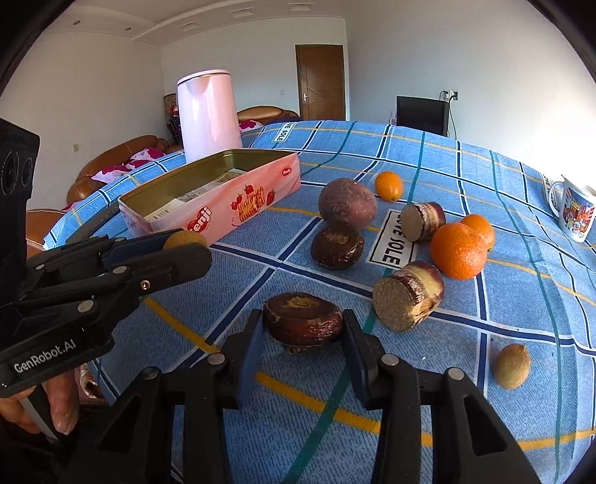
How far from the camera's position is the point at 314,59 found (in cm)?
306.3

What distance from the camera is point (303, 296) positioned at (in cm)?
11.9

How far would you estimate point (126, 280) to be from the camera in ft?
0.24

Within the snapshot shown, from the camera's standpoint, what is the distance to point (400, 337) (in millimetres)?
115

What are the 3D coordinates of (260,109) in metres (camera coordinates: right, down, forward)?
(-0.692, -2.525, 3.296)

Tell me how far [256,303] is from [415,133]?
452mm

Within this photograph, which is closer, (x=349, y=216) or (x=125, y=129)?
(x=349, y=216)

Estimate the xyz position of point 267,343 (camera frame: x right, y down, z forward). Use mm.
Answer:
(-18, 48, 119)

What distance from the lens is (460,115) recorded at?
43.24 inches

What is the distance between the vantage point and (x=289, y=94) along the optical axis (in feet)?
11.30

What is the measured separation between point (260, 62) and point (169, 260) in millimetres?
4579

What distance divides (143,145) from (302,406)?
362.6 centimetres

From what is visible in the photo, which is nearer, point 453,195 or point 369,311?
point 369,311

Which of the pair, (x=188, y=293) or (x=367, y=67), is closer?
(x=188, y=293)

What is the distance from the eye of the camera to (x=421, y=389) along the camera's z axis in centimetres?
6.2

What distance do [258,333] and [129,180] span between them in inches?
19.59

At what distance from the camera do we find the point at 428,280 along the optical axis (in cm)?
10.8

